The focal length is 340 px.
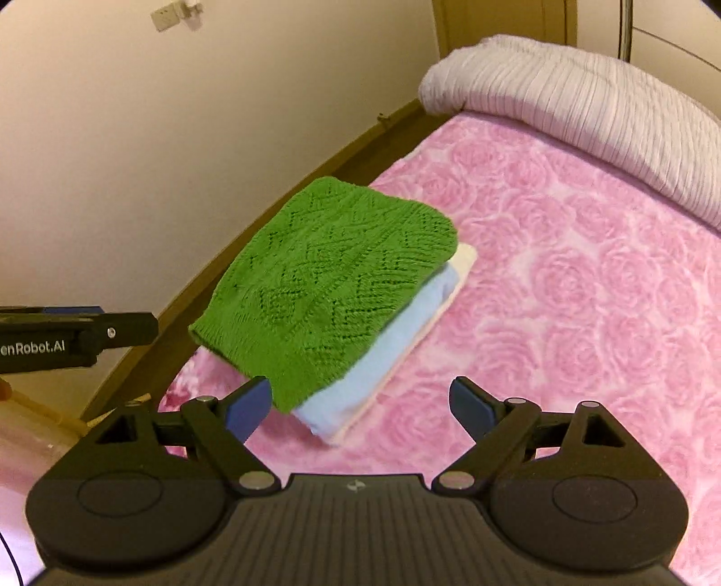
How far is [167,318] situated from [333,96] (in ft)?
4.169

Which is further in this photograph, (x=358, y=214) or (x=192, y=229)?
(x=192, y=229)

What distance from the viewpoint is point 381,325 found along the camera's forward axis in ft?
1.087

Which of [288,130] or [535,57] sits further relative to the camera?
[288,130]

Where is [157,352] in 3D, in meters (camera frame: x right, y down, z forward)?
(-0.848, 0.191, 1.231)

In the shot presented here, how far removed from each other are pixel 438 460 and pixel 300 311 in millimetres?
222

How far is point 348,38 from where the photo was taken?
122.6cm

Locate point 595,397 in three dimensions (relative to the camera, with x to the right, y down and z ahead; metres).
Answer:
(0.305, 0.117, 0.345)

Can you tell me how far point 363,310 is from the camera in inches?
12.75

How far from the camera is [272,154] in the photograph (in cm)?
132.5

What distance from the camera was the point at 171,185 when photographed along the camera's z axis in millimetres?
1045

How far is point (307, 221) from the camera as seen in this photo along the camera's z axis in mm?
397

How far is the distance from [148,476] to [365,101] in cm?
186.2

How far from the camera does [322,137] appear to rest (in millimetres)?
1478

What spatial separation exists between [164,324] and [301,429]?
1175 millimetres

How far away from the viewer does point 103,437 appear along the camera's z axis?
0.062 metres

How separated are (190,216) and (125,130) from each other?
17.89 inches

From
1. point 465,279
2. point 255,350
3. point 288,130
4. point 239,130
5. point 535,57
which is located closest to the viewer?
point 255,350

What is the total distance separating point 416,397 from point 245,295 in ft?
0.746

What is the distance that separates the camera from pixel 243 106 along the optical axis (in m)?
1.091

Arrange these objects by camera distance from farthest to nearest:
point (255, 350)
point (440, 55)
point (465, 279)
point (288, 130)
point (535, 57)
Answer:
point (440, 55) > point (288, 130) > point (535, 57) > point (465, 279) > point (255, 350)

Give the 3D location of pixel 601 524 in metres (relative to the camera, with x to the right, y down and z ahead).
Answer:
(0.041, 0.037, 0.037)
